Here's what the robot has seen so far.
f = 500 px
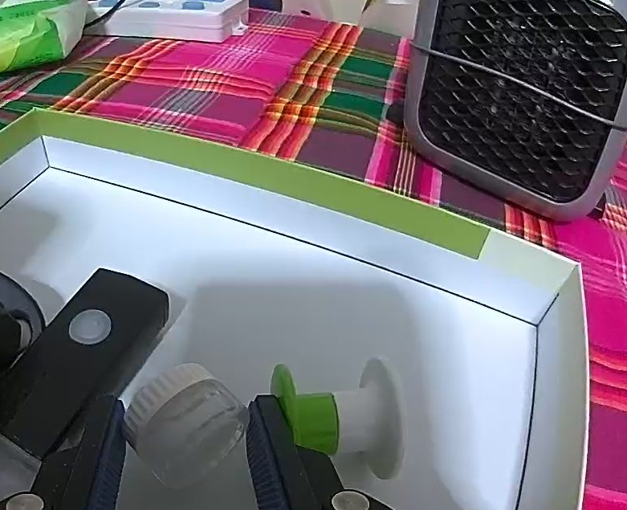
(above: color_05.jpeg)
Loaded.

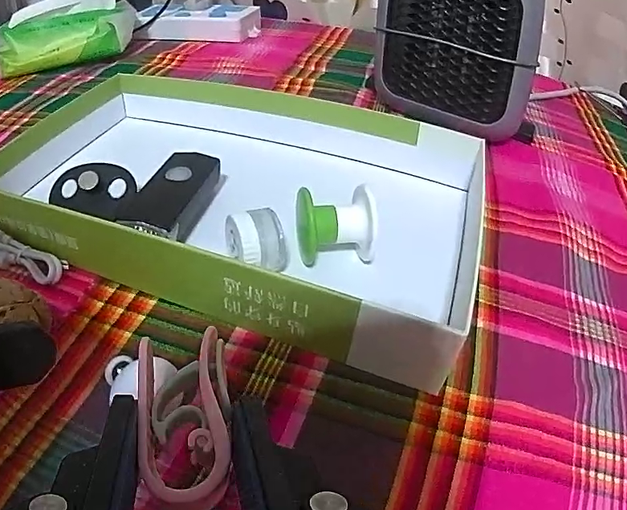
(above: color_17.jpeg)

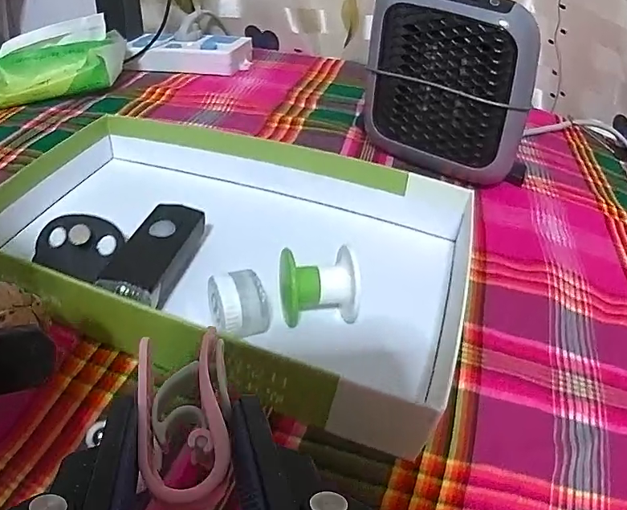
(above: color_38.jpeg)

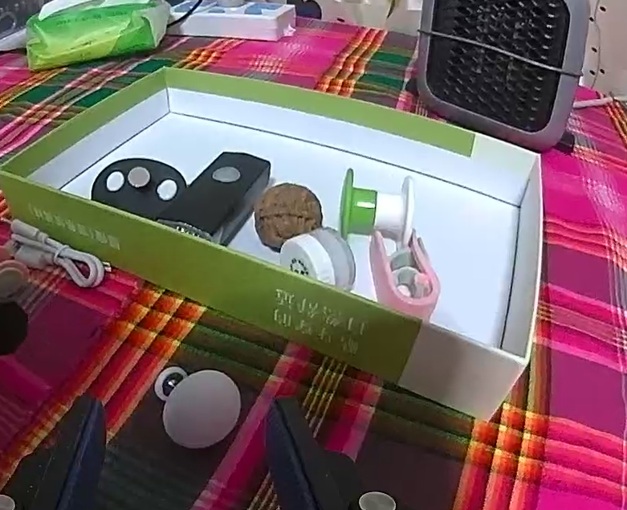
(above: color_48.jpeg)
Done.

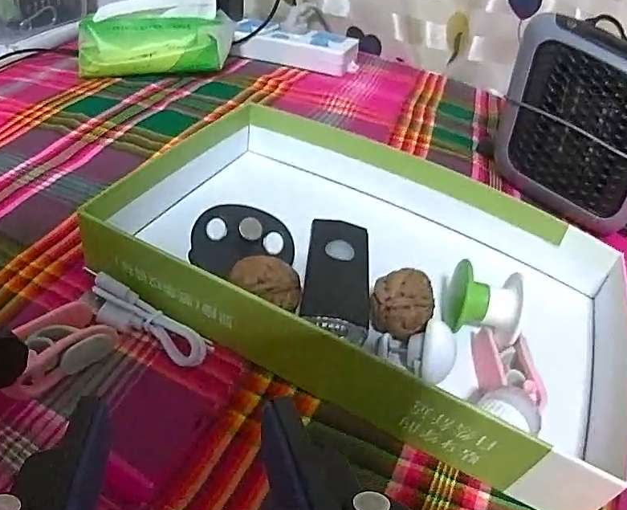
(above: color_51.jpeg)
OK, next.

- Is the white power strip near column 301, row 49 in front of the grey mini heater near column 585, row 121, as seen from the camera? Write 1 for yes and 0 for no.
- 0
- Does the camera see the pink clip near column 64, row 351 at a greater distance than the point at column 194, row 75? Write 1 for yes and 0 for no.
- 0
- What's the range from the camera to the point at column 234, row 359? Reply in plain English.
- 188 mm from the camera.
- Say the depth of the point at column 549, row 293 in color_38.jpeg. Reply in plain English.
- The point at column 549, row 293 in color_38.jpeg sits about 255 mm away.
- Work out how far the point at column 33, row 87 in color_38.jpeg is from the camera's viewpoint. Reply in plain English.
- Estimated at 393 mm.
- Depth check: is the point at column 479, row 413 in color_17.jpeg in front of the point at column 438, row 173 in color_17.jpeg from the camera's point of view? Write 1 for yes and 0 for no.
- 1
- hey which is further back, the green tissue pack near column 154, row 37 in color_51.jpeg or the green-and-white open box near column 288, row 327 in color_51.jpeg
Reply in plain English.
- The green tissue pack sits farther back.
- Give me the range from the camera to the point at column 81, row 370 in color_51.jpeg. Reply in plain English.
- About 169 mm.
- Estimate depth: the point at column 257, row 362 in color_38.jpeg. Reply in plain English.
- I'd estimate 164 mm.
